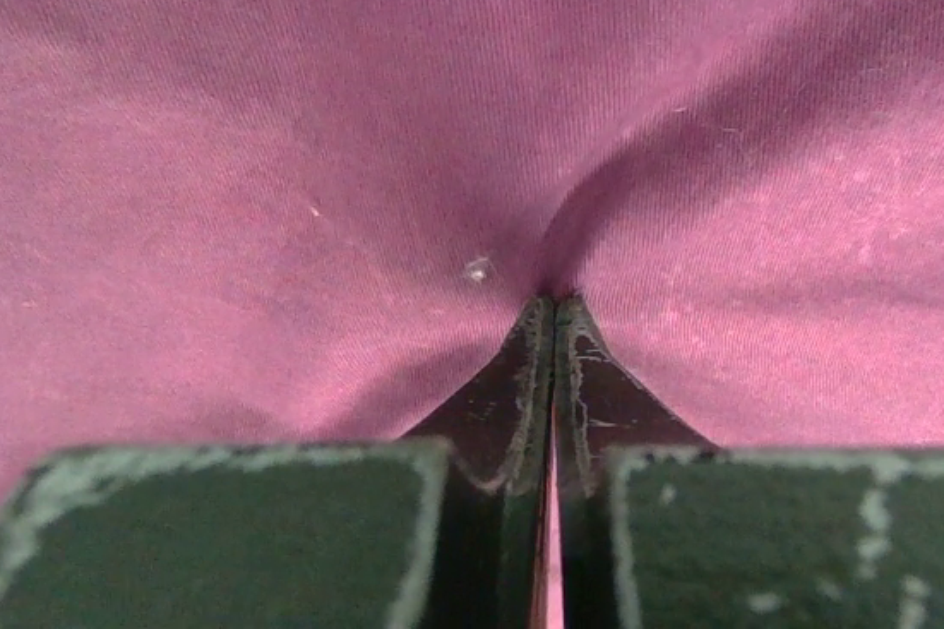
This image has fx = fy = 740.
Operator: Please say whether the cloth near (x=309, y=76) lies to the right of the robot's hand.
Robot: No
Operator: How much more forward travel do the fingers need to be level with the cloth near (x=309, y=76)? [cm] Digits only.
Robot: 0.8
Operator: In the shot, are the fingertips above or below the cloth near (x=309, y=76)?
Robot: Below
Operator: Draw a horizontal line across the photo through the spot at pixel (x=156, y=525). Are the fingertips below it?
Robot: No
